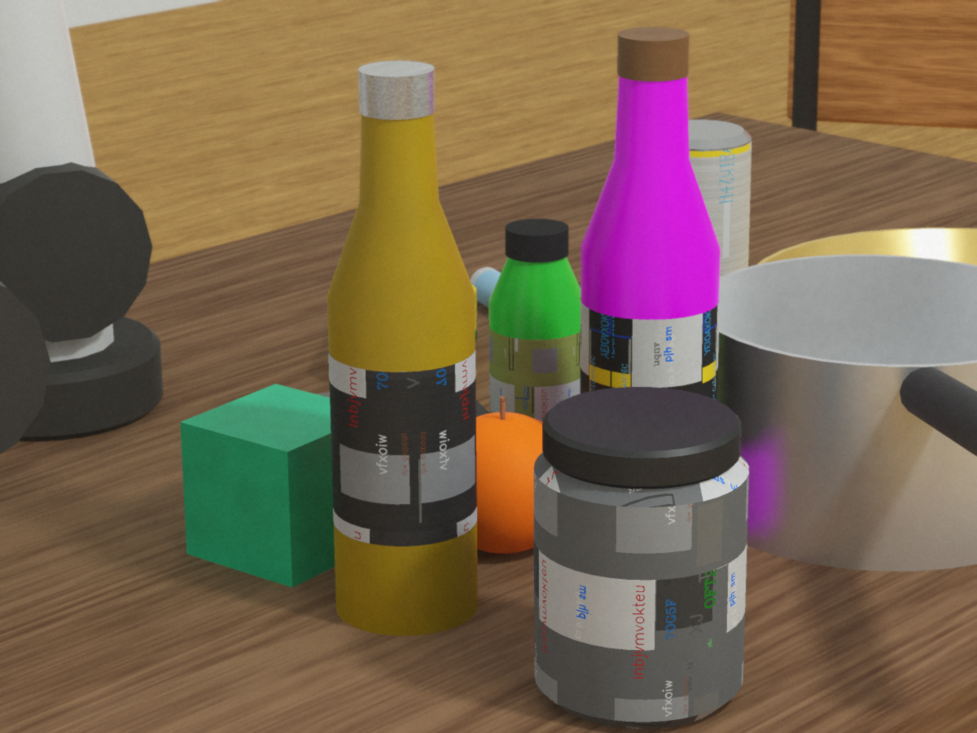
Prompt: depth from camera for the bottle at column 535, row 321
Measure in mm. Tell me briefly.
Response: Estimated at 1170 millimeters.

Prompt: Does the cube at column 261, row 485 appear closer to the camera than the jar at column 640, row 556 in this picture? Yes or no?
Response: no

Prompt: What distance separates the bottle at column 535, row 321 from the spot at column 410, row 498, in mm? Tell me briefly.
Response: I'd say 182 millimeters.

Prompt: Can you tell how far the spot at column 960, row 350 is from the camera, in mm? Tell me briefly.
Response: Estimated at 1212 millimeters.

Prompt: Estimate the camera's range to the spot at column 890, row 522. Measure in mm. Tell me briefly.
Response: 1083 millimeters, roughly.

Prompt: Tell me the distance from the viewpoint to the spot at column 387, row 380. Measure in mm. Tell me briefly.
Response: About 997 millimeters from the camera.

